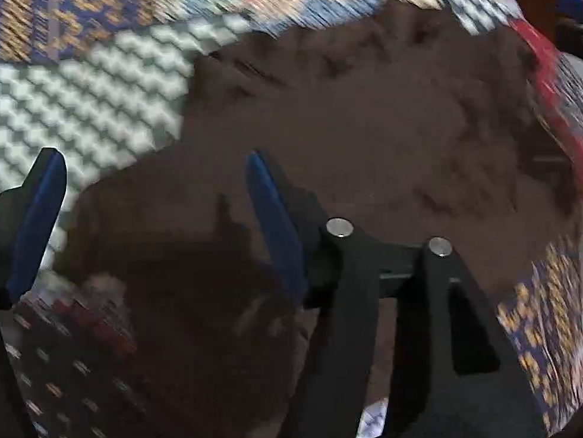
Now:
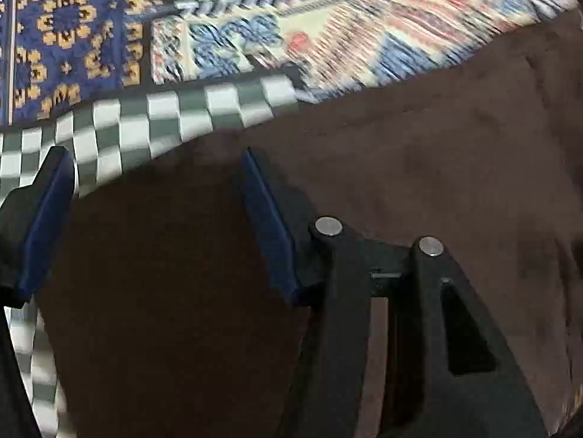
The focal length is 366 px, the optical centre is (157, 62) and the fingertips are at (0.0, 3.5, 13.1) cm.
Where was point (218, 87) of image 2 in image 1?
[199, 23]
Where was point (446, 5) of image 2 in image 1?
out of view
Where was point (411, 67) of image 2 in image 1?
[326, 9]
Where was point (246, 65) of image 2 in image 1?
[217, 10]
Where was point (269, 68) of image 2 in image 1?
[232, 12]
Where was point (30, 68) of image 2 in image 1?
[67, 24]
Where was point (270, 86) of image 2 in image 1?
[233, 22]
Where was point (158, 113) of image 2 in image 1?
[161, 38]
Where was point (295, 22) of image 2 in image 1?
out of view
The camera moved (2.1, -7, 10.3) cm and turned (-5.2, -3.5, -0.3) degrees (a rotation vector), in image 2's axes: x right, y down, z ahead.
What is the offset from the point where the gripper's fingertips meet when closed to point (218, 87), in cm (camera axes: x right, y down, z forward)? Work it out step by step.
Same point in image 1: (199, 23)
Lens distortion: small
Corrected for the turn = (199, 23) rotated by (5.2, 3.5, 0.3) degrees = (223, -11)
Disparity in y = -11 - 87 = -98 px
Pixels from centre = -11 - 62 = -73 px
Depth = (focal length × move down - pixels from centre × move ahead) / disparity = (366 × (-7) - (-73) × 10.3) / (-98) = (-2562 - (-751.9)) / (-98) = -1810.1 / (-98) = 18.5 cm
Right of the camera = (x - centre x) × depth / focal length = (218 - 157) × 18.5 / 366 = 3.1 cm
Down from the camera = (y - centre y) × depth / focal length = (87 - 62) × 18.5 / 366 = 1.3 cm
From the fingertips = (right, down, depth) - fingertips = (3.1, 1.3, 18.5) - (0.0, 3.5, 13.1) = (3.1, -2.2, 5.4) cm
Between the fingers? no
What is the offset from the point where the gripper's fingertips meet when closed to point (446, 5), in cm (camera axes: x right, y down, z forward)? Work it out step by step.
Same point in image 1: out of view, so can't triangulate
Estimated depth ≈ 16.3 cm
Right of the camera ≈ 16.9 cm
Down from the camera ≈ -3.4 cm
From the fingertips = (right, down, depth) - fingertips = (16.9, -3.4, 16.3) - (0.0, 3.5, 13.1) = (16.9, -6.9, 3.2) cm
Between the fingers? no
